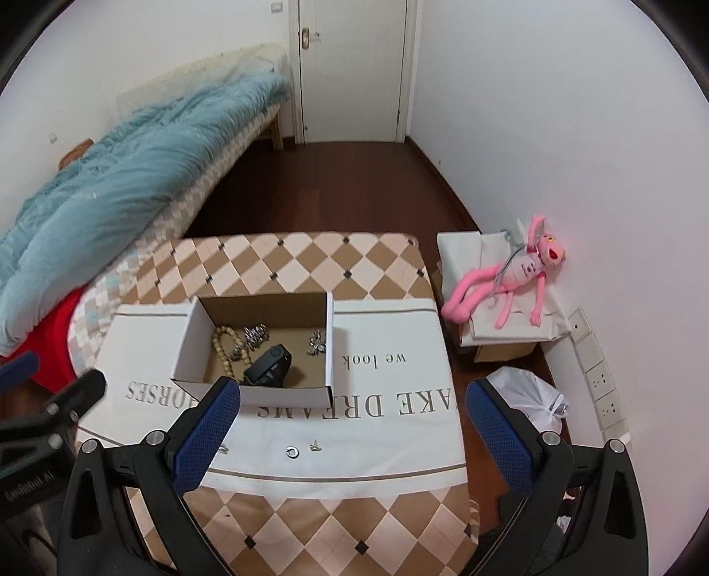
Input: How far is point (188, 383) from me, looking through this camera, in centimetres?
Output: about 24.3 cm
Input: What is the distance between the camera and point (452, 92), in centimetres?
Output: about 109.5 cm
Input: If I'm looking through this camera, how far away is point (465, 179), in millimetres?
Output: about 1191 mm
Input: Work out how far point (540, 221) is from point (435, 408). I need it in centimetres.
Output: about 71.0 cm
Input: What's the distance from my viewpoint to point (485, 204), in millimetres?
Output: about 1046 mm
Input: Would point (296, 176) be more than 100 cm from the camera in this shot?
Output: yes
